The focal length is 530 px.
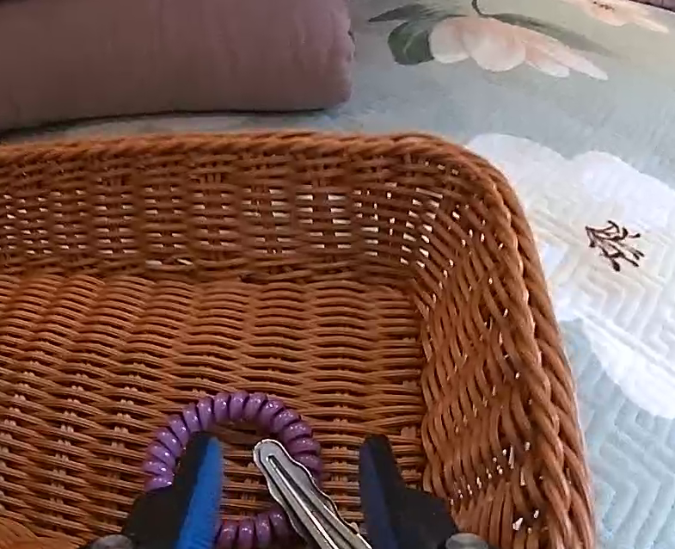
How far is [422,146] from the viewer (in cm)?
20.2

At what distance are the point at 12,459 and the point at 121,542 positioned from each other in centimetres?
11.9

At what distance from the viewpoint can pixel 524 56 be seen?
448 millimetres

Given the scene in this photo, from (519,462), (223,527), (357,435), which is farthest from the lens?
(357,435)

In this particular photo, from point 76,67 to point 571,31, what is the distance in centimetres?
51.4

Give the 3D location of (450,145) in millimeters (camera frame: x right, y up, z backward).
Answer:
(46, 52, -206)

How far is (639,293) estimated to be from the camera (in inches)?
9.22

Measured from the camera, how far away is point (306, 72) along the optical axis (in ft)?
1.052

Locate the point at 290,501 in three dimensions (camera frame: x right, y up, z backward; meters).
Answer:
(-0.013, -0.065, -0.141)

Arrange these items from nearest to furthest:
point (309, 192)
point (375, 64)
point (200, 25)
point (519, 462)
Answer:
point (519, 462), point (309, 192), point (200, 25), point (375, 64)

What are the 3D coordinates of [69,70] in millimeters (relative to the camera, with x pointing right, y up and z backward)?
(-176, 141, -303)

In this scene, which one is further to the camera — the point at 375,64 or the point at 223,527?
the point at 375,64

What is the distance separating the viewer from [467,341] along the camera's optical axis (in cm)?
16.7

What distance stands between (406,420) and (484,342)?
4.1cm

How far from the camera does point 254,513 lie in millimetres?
150

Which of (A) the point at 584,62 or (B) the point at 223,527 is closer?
(B) the point at 223,527

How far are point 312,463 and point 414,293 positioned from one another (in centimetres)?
9.0

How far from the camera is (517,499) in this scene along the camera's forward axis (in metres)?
0.115

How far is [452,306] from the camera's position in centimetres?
18.8

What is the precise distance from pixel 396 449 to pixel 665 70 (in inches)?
21.32

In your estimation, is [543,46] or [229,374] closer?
[229,374]

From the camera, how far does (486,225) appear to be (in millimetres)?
179

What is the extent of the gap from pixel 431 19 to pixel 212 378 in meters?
0.477
